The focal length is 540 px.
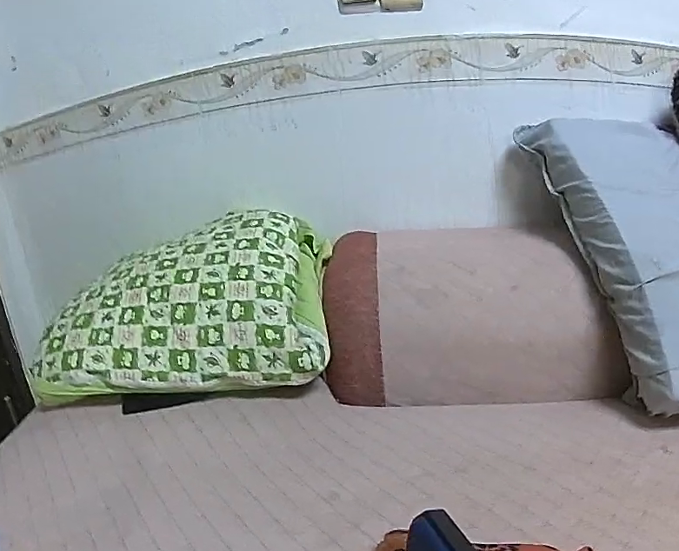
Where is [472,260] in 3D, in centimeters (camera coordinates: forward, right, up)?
(91.0, 23.1, 3.1)

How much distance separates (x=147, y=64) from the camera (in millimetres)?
1075

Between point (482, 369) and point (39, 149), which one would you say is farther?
point (39, 149)

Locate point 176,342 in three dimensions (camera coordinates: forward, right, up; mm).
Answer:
(815, -257, -105)

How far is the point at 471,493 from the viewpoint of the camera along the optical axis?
605 millimetres

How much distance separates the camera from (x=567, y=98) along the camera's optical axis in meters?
1.01

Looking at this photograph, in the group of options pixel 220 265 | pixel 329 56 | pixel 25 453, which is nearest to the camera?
pixel 25 453

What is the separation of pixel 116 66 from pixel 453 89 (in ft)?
2.38

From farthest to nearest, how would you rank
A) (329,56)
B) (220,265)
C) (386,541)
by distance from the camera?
(329,56) → (220,265) → (386,541)

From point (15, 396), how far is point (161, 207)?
0.65 metres

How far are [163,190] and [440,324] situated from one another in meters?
0.68

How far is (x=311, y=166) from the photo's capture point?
1108 millimetres

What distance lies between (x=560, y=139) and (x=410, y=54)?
336 mm

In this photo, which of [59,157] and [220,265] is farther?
[59,157]

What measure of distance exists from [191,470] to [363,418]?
27.2 centimetres

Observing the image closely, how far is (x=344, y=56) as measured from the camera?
1.04 metres

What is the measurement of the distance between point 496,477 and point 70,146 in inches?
44.47

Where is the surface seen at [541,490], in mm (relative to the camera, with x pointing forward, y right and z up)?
(599, 265, -248)

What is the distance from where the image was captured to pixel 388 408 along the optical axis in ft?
2.72

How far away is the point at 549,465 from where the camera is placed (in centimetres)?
64.6

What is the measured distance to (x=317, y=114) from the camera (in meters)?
1.08

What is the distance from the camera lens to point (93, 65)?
108.3 centimetres

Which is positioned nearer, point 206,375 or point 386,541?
point 386,541
